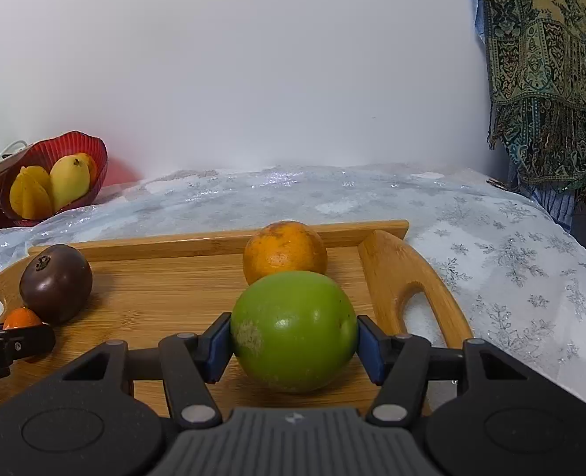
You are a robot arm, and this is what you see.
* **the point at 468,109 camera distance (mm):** 525
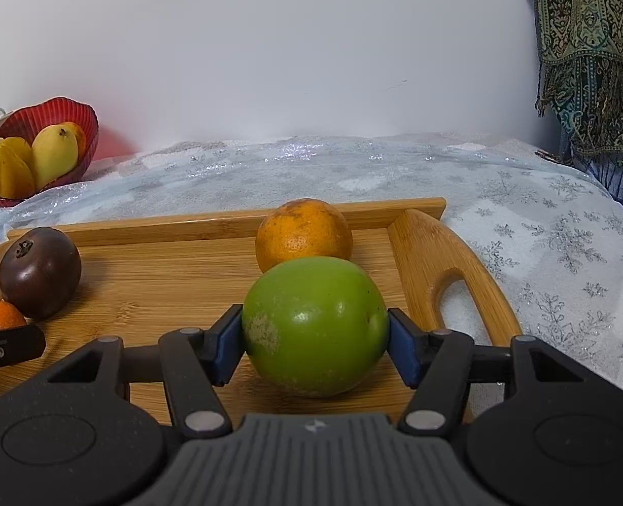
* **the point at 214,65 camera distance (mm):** 513
